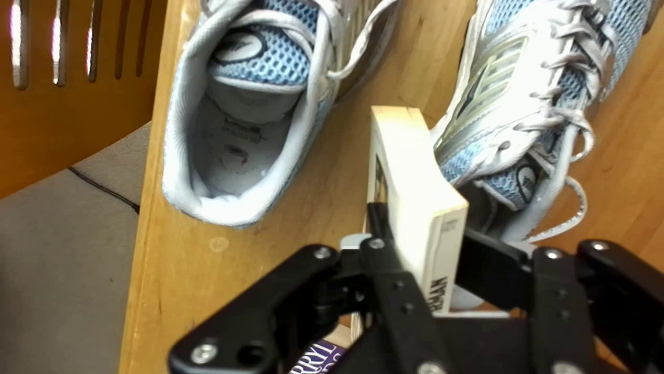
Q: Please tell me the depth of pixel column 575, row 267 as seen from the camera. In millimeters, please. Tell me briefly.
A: Seen from the camera, pixel column 575, row 267 lies at a depth of 115 mm.
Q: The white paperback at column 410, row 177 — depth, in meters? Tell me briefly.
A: The depth of the white paperback at column 410, row 177 is 0.132 m.
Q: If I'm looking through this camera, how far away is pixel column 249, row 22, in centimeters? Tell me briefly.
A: Seen from the camera, pixel column 249, row 22 lies at a depth of 16.3 cm.
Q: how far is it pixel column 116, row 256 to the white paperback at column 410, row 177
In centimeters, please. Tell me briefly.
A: Pixel column 116, row 256 and the white paperback at column 410, row 177 are 128.8 cm apart.
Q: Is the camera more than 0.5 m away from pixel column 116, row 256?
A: yep
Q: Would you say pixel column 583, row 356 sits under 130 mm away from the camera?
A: yep
